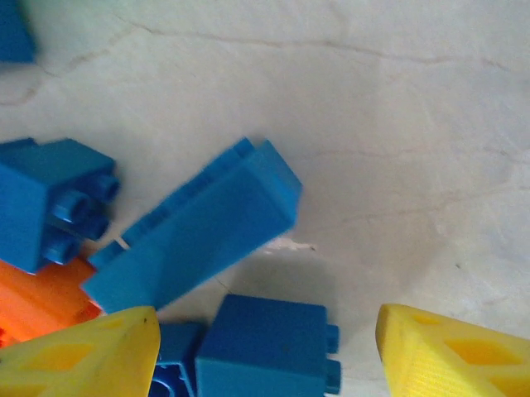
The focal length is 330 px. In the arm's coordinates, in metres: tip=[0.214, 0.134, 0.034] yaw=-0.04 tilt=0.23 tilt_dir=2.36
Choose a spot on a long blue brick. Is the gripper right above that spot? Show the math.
Long blue brick: pixel (195, 231)
Where the gripper would land: (277, 275)
Offset right in the image: about -0.016 m
Offset up in the image: about 0.030 m
Image right, in the arm's axes = (cos(yaw), sin(yaw)) = (cos(-0.04), sin(-0.04)) = (0.999, -0.040)
Image up, in the arm's axes = (-sin(yaw), cos(yaw)) = (0.040, 0.999)
Move = offset right * image right + offset up * image up = -0.016 * (0.999, -0.040) + 0.030 * (0.040, 0.999) = (-0.015, 0.031) m
New position = tip + move = (0.214, 0.134) + (-0.015, 0.031) = (0.199, 0.165) m
Length of the move = sqrt((-0.015)^2 + 0.031^2) = 0.034 m
Lined up (within 0.02 m)? 0.034 >= 0.02, so no
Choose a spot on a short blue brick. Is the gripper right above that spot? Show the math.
Short blue brick: pixel (269, 343)
Where the gripper would land: (277, 275)
Offset right in the image: about 0.000 m
Offset up in the image: about -0.011 m
Image right, in the arm's axes = (cos(yaw), sin(yaw)) = (cos(-0.04), sin(-0.04)) = (0.999, -0.040)
Image up, in the arm's axes = (-sin(yaw), cos(yaw)) = (0.040, 0.999)
Move = offset right * image right + offset up * image up = 0.000 * (0.999, -0.040) + (-0.011) * (0.040, 0.999) = (0.000, -0.011) m
New position = tip + move = (0.214, 0.134) + (0.000, -0.011) = (0.214, 0.123) m
Length of the move = sqrt(0.000^2 + (-0.011)^2) = 0.011 m
Lined up (within 0.02 m)? 0.011 < 0.02, so yes
